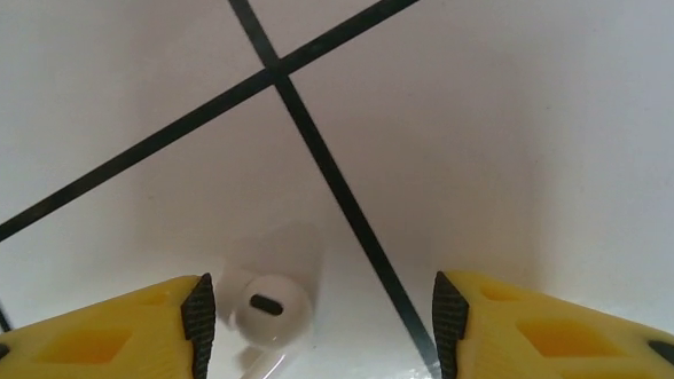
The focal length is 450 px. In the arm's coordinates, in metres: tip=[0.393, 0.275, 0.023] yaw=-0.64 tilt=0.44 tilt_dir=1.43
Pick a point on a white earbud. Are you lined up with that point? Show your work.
White earbud: at (273, 314)
Spot straight below the gripper: (330, 280)
Offset right in the picture ≈ -0.013 m
Offset up in the picture ≈ -0.009 m
Picture right, in the arm's axes = (cos(yaw), sin(yaw)) = (cos(-0.64), sin(-0.64)) = (0.802, -0.597)
Picture up, in the arm's axes = (-sin(yaw), cos(yaw)) = (0.597, 0.802)
Move = offset right · picture right + offset up · picture up = -0.013 · (0.802, -0.597) + (-0.009) · (0.597, 0.802) = (-0.016, 0.001) m
Goal = tip + move = (0.393, 0.275) + (-0.016, 0.001) = (0.377, 0.276) m
Length of the move = √((-0.016)² + 0.001²) = 0.016 m
Lined up (within 0.02 m)? 0.016 < 0.02, so yes
